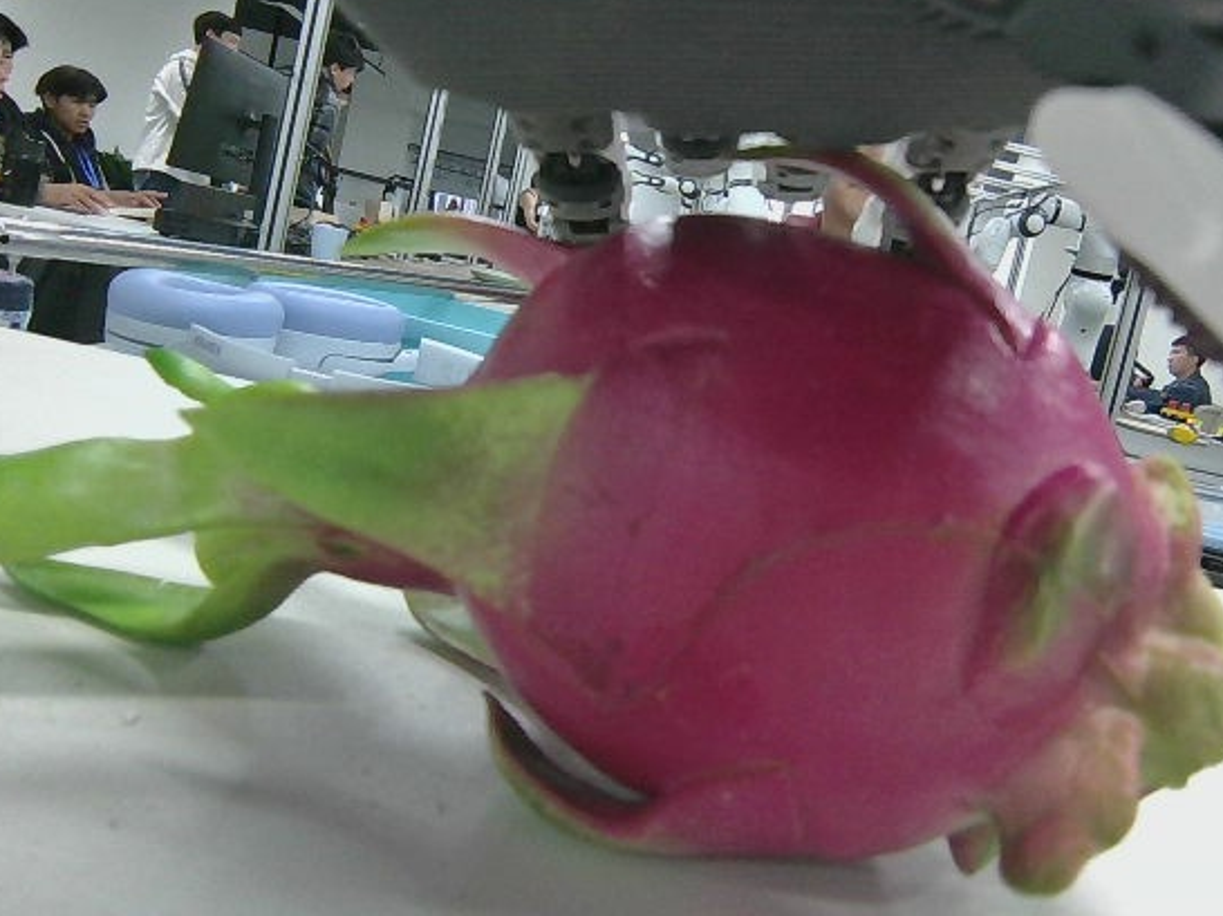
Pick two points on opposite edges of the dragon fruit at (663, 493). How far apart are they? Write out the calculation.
True span ≈ 16.0 cm
Endpoints: (167, 441), (1196, 549)
Span in pixels = sqrt((1196 - 167)^2 + (549 - 441)^2) = 1035 px
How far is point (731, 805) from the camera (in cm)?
14.5
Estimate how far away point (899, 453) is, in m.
0.131
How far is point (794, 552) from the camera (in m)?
0.132
